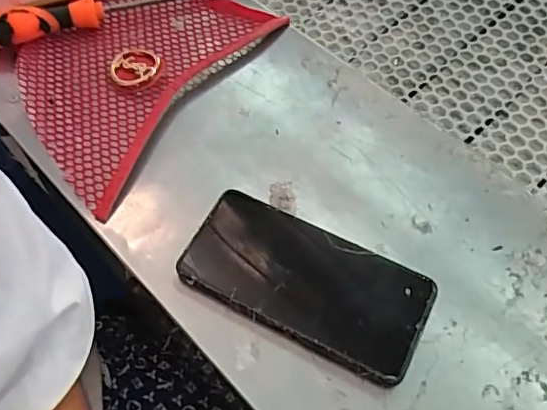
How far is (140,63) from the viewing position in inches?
18.30

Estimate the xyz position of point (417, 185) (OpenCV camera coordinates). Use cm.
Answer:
(10.8, -1.5, 42.2)

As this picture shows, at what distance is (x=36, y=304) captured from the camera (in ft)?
0.884

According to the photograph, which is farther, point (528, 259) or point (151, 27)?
point (151, 27)

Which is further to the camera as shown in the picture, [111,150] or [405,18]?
[405,18]

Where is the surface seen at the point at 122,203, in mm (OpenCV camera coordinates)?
(-111, -1, 405)

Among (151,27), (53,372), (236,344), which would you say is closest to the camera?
(53,372)

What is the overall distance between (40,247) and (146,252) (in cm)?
11.2

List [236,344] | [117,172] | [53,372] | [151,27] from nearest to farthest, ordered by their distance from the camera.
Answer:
[53,372], [236,344], [117,172], [151,27]

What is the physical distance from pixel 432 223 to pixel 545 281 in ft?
0.270

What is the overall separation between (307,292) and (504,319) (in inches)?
5.14

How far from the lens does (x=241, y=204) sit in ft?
1.335

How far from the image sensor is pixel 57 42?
1.605ft

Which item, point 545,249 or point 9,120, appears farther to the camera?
point 9,120

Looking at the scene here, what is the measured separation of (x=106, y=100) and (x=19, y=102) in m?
0.071

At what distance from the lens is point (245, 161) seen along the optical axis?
1.412 feet

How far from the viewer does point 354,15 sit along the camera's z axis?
0.544 m

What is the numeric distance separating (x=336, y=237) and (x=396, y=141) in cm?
9.8

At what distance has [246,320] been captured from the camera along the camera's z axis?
0.378 metres

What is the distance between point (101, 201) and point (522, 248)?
0.304 metres

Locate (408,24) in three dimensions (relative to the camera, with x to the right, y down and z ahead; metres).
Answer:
(0.130, -0.174, 0.538)

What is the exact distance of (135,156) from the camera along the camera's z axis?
0.435 metres

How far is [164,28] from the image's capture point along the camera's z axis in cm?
50.1
